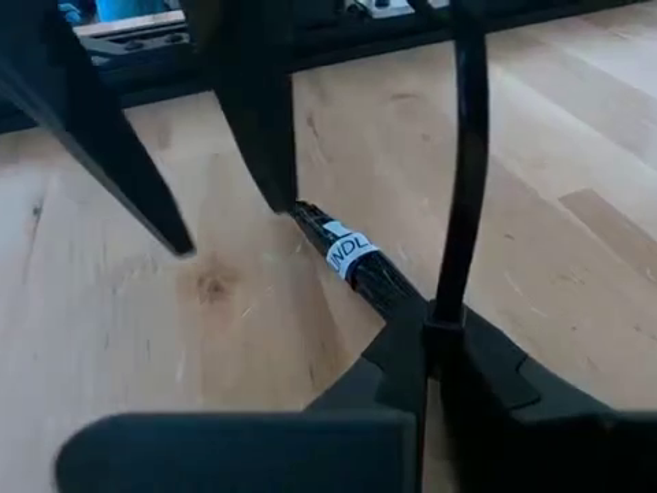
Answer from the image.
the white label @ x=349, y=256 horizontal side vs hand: Left
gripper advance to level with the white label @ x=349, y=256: 3 centimetres
